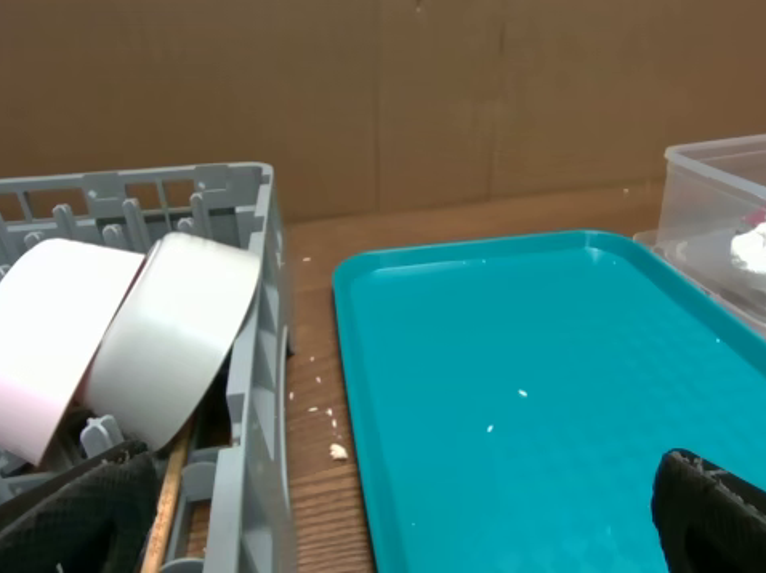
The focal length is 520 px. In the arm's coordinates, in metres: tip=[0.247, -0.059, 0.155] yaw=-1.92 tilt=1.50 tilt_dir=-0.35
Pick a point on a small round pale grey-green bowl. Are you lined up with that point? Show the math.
Small round pale grey-green bowl: pixel (180, 352)
Where the gripper would land if lowered straight down: below the picture
Offset right in the picture ≈ -0.102 m
Offset up in the picture ≈ 0.122 m
Picture right, in the arm's axes = (cos(yaw), sin(yaw)) = (cos(-1.92), sin(-1.92)) = (-0.342, -0.940)
Picture up, in the arm's axes = (-sin(yaw), cos(yaw)) = (0.940, -0.342)
Move = offset right * picture right + offset up * picture up = -0.102 * (-0.342, -0.940) + 0.122 * (0.940, -0.342) = (0.150, 0.054) m
Target = tip + move = (0.247, -0.059) + (0.150, 0.054) = (0.397, -0.005) m
Length of the move = sqrt(0.150^2 + 0.054^2) = 0.159 m
Lined up (within 0.02 m)? 0.159 >= 0.02, so no
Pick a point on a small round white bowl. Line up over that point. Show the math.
Small round white bowl: pixel (31, 357)
Where the gripper would land if lowered straight down: below the picture
Offset right in the picture ≈ -0.164 m
Offset up in the picture ≈ 0.114 m
Picture right, in the arm's axes = (cos(yaw), sin(yaw)) = (cos(-1.92), sin(-1.92)) = (-0.342, -0.940)
Picture up, in the arm's axes = (-sin(yaw), cos(yaw)) = (0.940, -0.342)
Move = offset right * picture right + offset up * picture up = -0.164 * (-0.342, -0.940) + 0.114 * (0.940, -0.342) = (0.163, 0.115) m
Target = tip + move = (0.247, -0.059) + (0.163, 0.115) = (0.410, 0.056) m
Length of the move = sqrt(0.163^2 + 0.115^2) = 0.199 m
Lined up before moving (within 0.02 m)? 0.199 >= 0.02, so no
